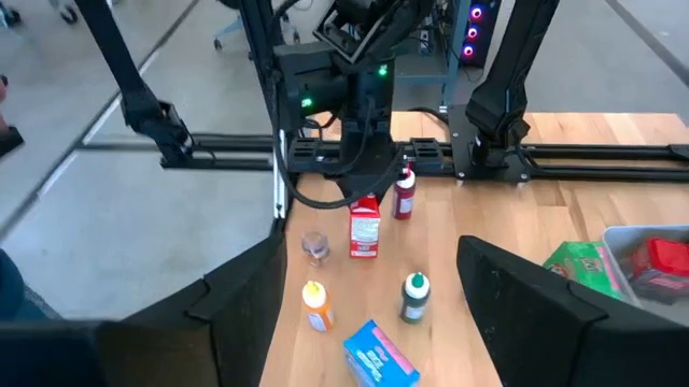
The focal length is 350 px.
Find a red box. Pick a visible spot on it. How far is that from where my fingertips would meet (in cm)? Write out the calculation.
Where the fingertips would meet: at (377, 250), depth ≈ 10.9 cm
Red box: at (365, 231), depth ≈ 47.0 cm
Forward = object depth - fingertip depth = 47.0 - 10.9 = 36.1 cm
Right of the fingertips ≈ 1.9 cm
Down from the fingertips ≈ 3.6 cm
Straight-line distance = √(forward² + right² + down²) = √(36.1² + 1.9² + 3.6²) = 36.3 cm
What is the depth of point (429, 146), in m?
0.43
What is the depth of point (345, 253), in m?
0.57
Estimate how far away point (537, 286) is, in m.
0.07
